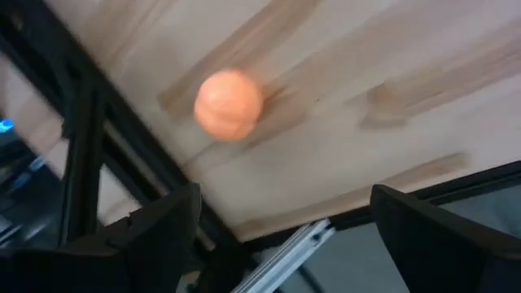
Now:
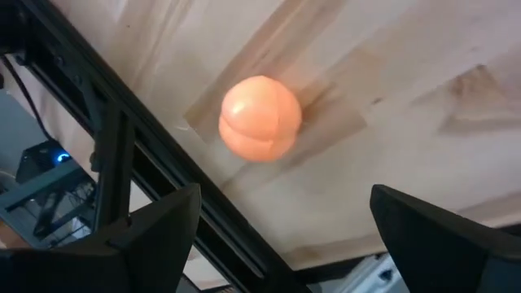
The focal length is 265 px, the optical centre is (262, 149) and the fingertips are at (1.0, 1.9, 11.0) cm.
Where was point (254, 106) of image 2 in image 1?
[227, 95]
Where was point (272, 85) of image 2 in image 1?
[242, 79]
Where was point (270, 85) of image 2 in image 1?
[241, 78]
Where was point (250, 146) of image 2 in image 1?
[220, 127]
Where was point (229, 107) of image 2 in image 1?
[206, 94]
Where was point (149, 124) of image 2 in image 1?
[119, 102]
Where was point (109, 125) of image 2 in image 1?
[81, 99]
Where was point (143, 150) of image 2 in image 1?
[111, 126]
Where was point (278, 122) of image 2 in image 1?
[244, 109]
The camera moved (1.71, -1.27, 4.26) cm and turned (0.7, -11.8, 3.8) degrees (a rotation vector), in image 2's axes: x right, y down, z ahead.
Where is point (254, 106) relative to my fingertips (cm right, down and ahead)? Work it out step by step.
Match in image 1: (227, 95)
Lens distortion: small
With the camera's turn undone = (227, 95) rotated by (-0.7, 11.8, -3.8) degrees = (278, 99)
Disparity in x = 278 - 254 = 24 px
Pixels from centre = 278 - 262 = 16 px
Depth = (focal length × move right - pixels from centre × move ahead) / disparity = (265 × 1.71 - 16 × 4.26) / 24 = (453.15 - 68.16) / 24 = 384.99 / 24 = 16.0 cm
Right of the camera = (x - centre x) × depth / focal length = (254 - 262) × 16.0 / 265 = -0.5 cm
Down from the camera = (y - centre y) × depth / focal length = (106 - 149) × 16.0 / 265 = -2.6 cm
From the fingertips = (right, down, depth) - fingertips = (-0.5, -2.6, 16.0) - (1.0, 1.9, 11.0) = (-1.5, -4.5, 5.0) cm
Would closing now pinch that exact spot? no
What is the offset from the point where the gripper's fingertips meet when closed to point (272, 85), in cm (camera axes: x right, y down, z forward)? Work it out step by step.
Match in image 1: (242, 79)
Lens distortion: small
With the camera's turn undone = (242, 79) rotated by (-0.7, 11.8, -3.8) degrees = (292, 82)
Disparity in x = 292 - 272 = 20 px
Pixels from centre = 292 - 262 = 30 px
Depth = (focal length × move right - pixels from centre × move ahead) / disparity = (265 × 1.71 - 30 × 4.26) / 20 = (453.15 - 127.8) / 20 = 325.35 / 20 = 16.3 cm
Right of the camera = (x - centre x) × depth / focal length = (272 - 262) × 16.3 / 265 = 0.6 cm
Down from the camera = (y - centre y) × depth / focal length = (85 - 149) × 16.3 / 265 = -3.9 cm
From the fingertips = (right, down, depth) - fingertips = (0.6, -3.9, 16.3) - (1.0, 1.9, 11.0) = (-0.4, -5.8, 5.3) cm
Would closing now pinch that exact spot? no
